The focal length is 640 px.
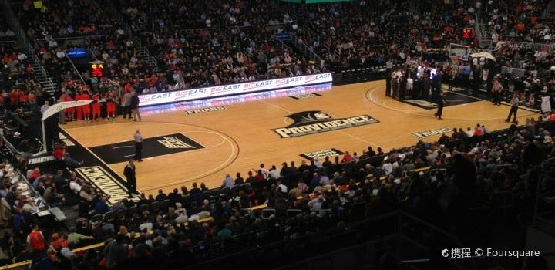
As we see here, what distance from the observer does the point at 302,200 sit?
15484 mm

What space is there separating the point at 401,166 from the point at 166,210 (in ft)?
22.6

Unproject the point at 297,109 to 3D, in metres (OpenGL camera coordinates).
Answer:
(0.98, 1.24, -30.75)

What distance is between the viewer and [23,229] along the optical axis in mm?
15797

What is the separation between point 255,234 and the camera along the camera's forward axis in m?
12.7

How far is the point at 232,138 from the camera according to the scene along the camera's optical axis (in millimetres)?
25812

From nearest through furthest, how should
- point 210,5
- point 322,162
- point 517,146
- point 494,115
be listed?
point 517,146 < point 322,162 < point 494,115 < point 210,5

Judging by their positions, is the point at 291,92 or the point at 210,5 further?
the point at 210,5

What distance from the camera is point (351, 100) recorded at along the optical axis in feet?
107

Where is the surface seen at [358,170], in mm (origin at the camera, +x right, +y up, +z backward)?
(2489, -1074, -19531)

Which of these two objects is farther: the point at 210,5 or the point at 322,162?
the point at 210,5

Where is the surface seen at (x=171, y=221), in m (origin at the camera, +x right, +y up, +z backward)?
(-2.54, -2.06, -15.31)

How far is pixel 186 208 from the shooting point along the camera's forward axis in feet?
57.4

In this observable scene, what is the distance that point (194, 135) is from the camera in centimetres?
2627

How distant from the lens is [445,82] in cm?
3666

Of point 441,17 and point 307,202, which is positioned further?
point 441,17

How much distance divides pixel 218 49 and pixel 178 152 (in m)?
14.6

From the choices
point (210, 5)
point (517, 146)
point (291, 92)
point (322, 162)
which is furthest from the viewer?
point (210, 5)

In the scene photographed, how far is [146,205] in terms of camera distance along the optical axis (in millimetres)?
16531

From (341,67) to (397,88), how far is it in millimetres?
6476

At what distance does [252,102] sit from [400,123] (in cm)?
795

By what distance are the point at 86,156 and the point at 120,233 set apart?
10444 mm

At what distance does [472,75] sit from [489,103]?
3.37 meters
